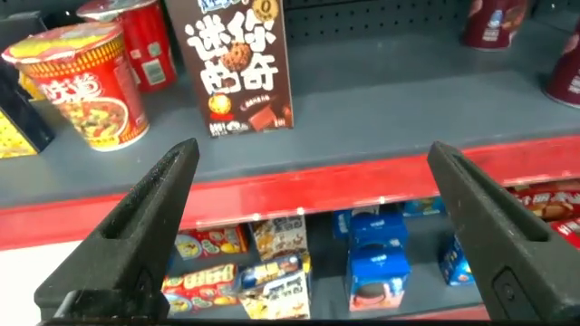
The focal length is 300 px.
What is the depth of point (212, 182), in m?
0.274
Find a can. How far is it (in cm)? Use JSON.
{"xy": [71, 58], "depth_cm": 24.4}
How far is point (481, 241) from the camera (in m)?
0.090
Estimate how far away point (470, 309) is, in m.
0.561
